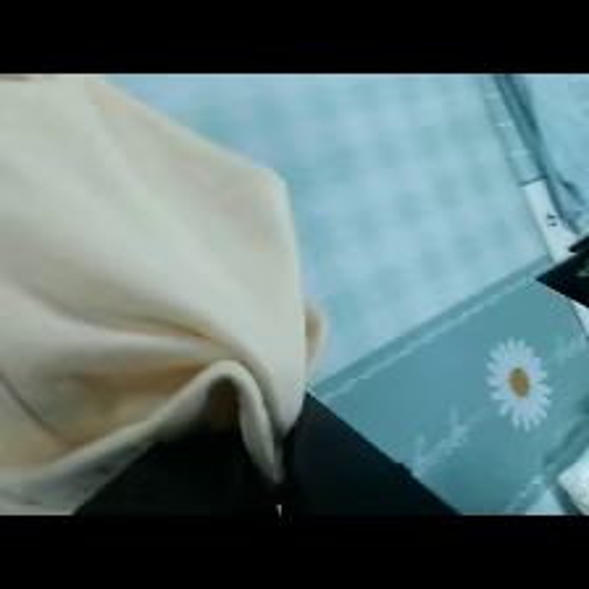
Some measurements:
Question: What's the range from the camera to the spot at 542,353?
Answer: 86.8 cm

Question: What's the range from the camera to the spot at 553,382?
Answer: 86.2 cm

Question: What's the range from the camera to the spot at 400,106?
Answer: 80.2 cm

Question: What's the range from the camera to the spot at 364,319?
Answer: 70.1 cm

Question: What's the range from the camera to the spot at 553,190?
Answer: 93.8 cm

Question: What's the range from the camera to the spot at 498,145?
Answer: 89.5 cm

